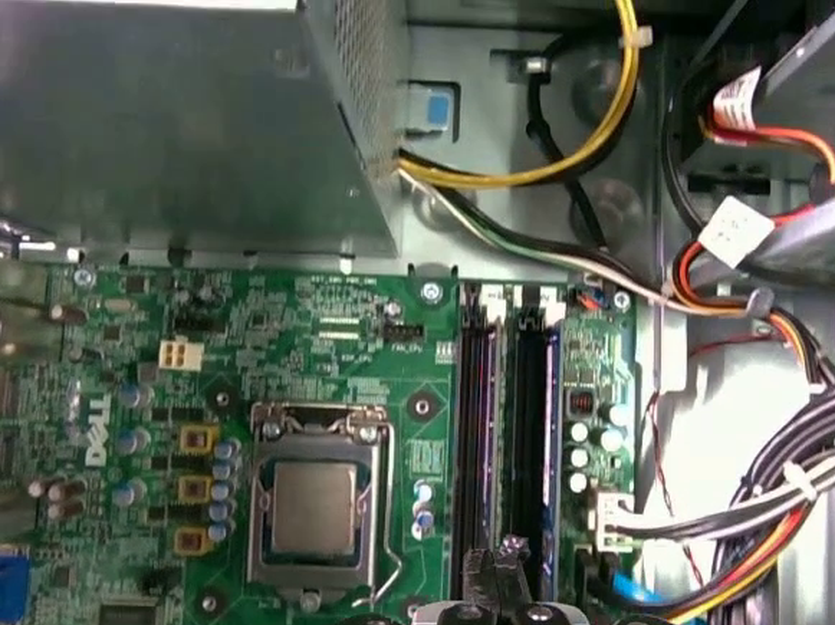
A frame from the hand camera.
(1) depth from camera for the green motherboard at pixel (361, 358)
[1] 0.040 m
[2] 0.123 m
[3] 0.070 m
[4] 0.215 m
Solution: 4
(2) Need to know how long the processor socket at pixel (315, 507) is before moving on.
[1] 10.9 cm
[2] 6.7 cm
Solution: 2
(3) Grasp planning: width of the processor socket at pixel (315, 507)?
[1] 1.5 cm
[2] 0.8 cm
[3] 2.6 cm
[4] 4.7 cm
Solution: 4
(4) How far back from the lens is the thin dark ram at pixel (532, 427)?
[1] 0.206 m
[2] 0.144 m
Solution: 1
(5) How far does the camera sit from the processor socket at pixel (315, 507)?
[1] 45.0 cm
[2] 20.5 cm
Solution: 2
